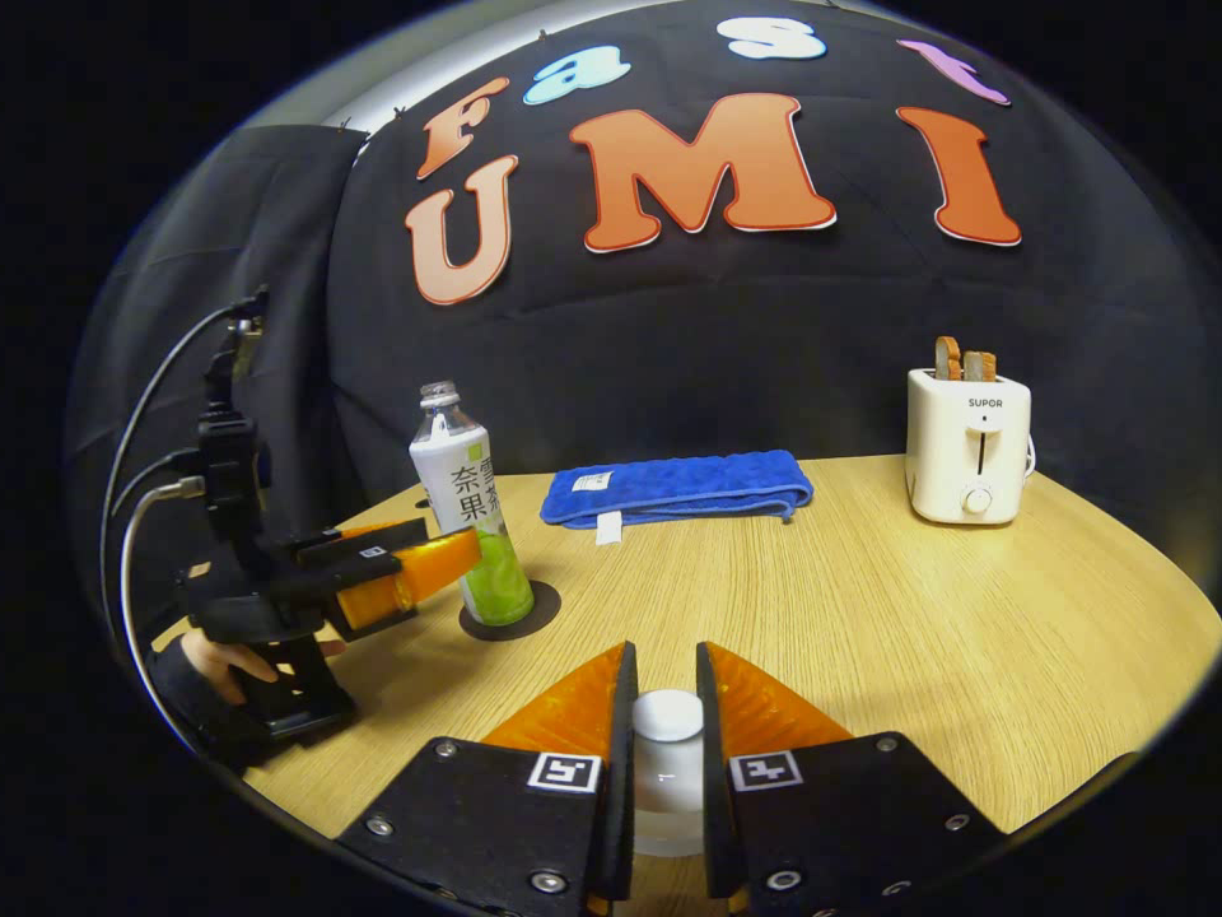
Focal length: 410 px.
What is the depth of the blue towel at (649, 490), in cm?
61.5
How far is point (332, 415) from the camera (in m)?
0.827
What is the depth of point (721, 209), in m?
0.520
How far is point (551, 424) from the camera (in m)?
0.761
